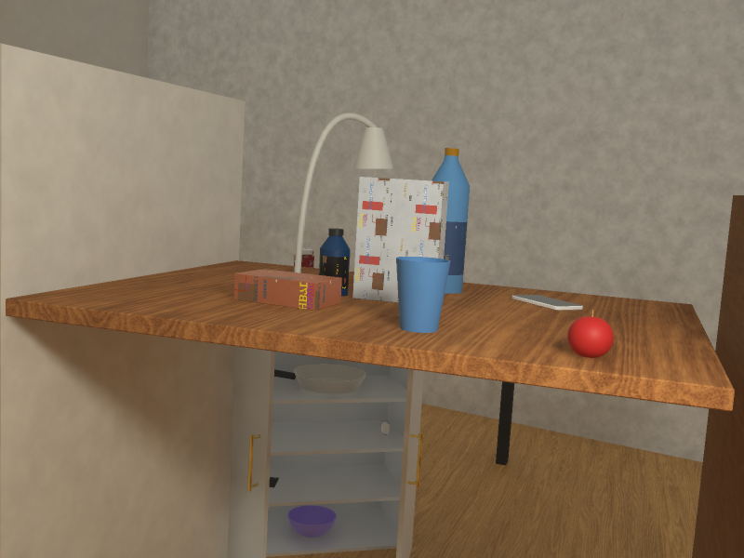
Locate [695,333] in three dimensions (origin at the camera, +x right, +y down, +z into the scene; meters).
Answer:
(0.568, 0.096, 1.422)

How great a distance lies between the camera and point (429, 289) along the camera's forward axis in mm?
1261

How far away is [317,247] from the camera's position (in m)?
4.606

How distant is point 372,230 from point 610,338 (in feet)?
1.889

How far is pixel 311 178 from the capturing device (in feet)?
5.624

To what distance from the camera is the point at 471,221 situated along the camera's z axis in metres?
4.124

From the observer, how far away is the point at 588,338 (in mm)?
1131

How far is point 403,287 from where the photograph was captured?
1274mm

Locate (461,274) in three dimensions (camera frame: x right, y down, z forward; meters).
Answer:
(0.196, -0.009, 1.763)

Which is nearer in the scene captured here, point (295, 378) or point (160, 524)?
point (160, 524)

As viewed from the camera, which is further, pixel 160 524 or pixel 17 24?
pixel 17 24

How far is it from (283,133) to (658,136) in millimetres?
2083

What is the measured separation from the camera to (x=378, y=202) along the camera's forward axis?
156.2 centimetres

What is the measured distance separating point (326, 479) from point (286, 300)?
4.638 feet

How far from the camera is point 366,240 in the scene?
1.576m

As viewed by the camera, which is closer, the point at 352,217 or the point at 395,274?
the point at 395,274

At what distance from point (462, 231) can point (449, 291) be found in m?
0.133
